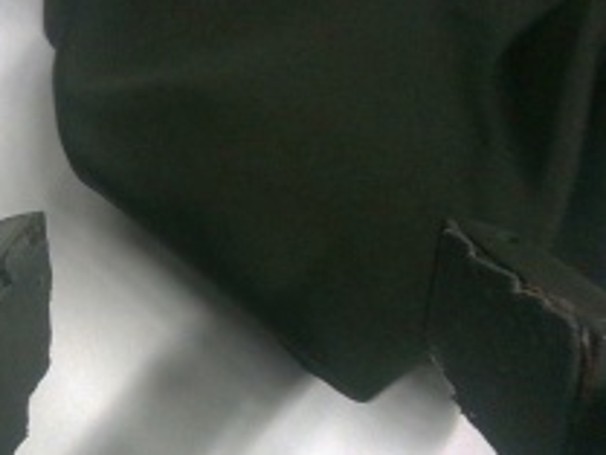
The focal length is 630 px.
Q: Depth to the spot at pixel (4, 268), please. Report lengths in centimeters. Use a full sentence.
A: Seen from the camera, the spot at pixel (4, 268) lies at a depth of 7.7 centimetres.
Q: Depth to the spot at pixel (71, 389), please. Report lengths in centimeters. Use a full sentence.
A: Seen from the camera, the spot at pixel (71, 389) lies at a depth of 13.9 centimetres.
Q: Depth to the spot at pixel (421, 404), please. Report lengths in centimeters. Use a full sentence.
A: Seen from the camera, the spot at pixel (421, 404) lies at a depth of 17.5 centimetres.
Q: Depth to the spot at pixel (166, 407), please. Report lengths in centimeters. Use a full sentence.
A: Seen from the camera, the spot at pixel (166, 407) lies at a depth of 14.7 centimetres.
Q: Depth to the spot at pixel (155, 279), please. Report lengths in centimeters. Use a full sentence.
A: Seen from the camera, the spot at pixel (155, 279) lies at a depth of 16.1 centimetres.
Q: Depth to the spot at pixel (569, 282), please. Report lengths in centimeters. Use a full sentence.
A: Seen from the camera, the spot at pixel (569, 282) lies at a depth of 8.6 centimetres.
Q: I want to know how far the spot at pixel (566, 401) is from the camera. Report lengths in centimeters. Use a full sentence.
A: The spot at pixel (566, 401) is at a depth of 7.7 centimetres.
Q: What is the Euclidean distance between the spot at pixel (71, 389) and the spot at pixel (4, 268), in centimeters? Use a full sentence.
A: A straight line from the spot at pixel (71, 389) to the spot at pixel (4, 268) would be 7.2 centimetres long.
